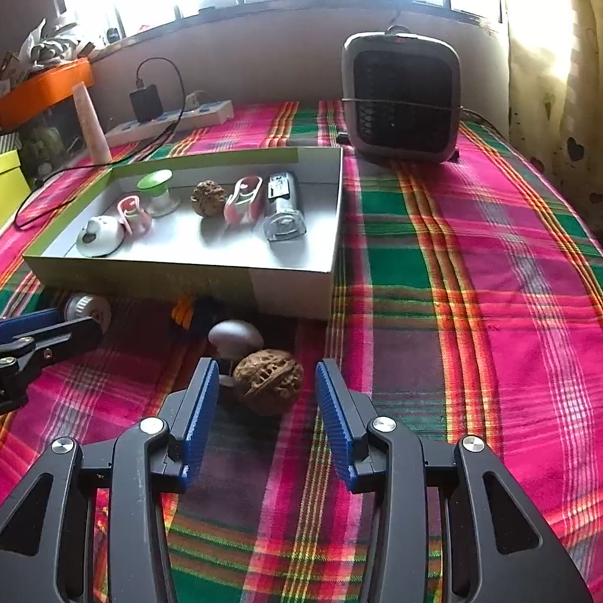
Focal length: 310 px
the walnut near (267, 377) how wide
(in centimetres) about 3 cm
Guess how far the pink clip near (135, 219) is from the lens. (in centimetres) about 24 cm
